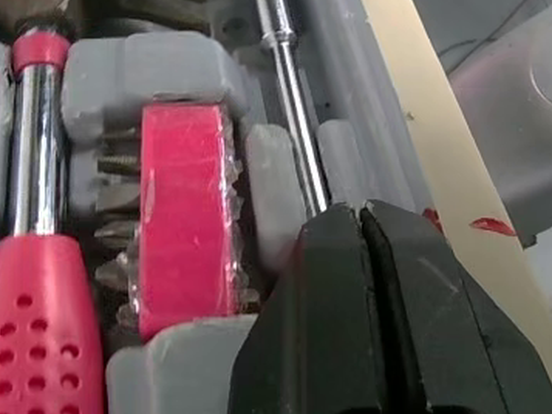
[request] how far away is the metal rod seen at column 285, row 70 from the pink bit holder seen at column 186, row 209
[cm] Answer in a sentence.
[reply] Going straight from the pink bit holder seen at column 186, row 209 to the metal rod seen at column 285, row 70 covers 4.3 cm.
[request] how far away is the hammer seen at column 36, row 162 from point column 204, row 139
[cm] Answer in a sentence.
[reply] Going straight from point column 204, row 139 to the hammer seen at column 36, row 162 covers 3.2 cm.
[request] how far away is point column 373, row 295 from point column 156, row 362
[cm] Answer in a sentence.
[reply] Going straight from point column 156, row 362 to point column 373, row 295 covers 4.3 cm.
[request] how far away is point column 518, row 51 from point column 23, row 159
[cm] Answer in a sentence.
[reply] Going straight from point column 23, row 159 to point column 518, row 51 covers 24.1 cm.
